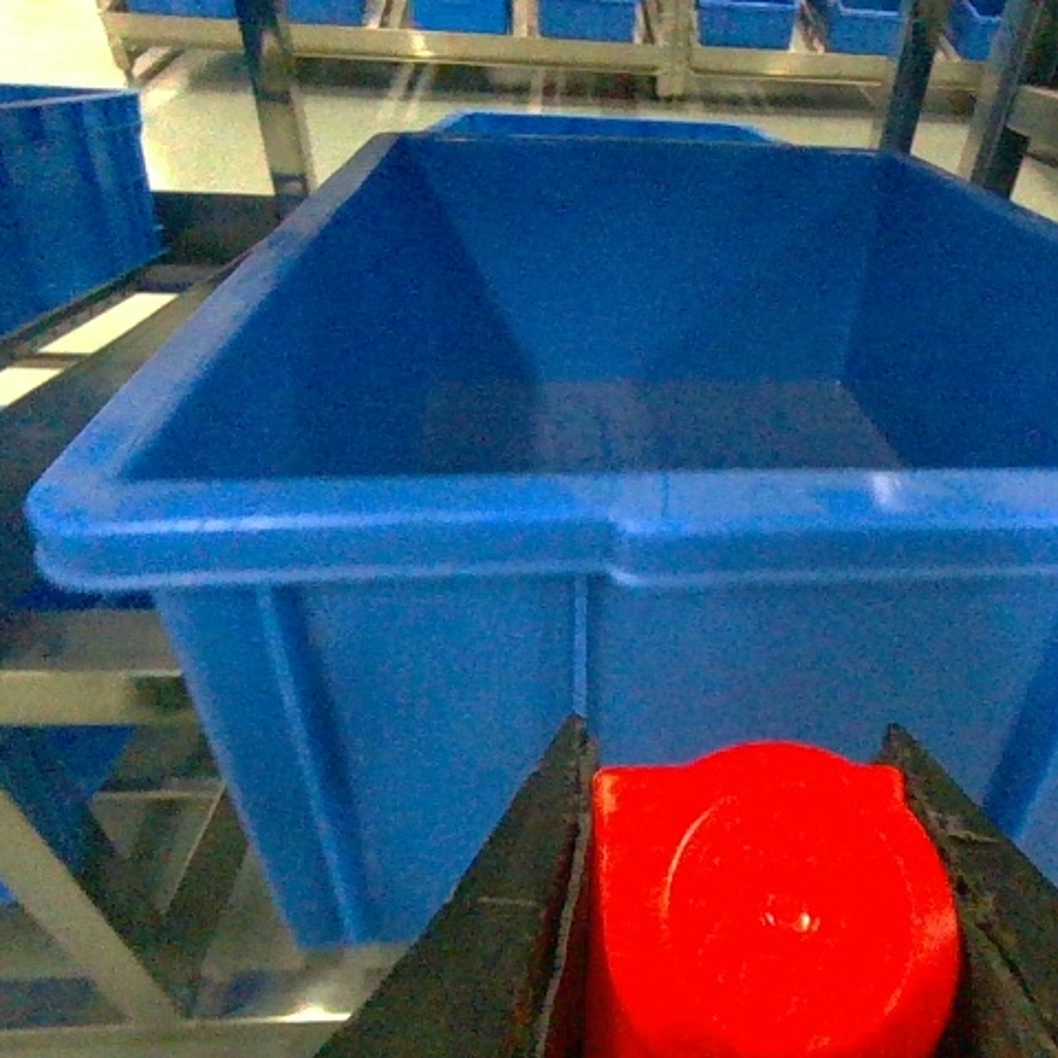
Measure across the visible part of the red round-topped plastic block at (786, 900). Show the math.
Actual size ≈ 2.9 cm
Endpoints: (596, 900), (953, 900)
Size in pixels = 953 - 596 = 357 px
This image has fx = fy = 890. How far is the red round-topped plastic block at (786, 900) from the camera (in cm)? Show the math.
Distance = focal length · actual size / size in pixels = 890 · 2.9 / 357 = 7.2 cm
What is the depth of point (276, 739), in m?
0.214
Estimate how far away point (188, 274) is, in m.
0.967
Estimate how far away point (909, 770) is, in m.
0.084
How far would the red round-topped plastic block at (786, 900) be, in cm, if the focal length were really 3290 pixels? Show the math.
Distance = focal length · actual size / size in pixels = 3290 · 2.9 / 357 = 26.7 cm
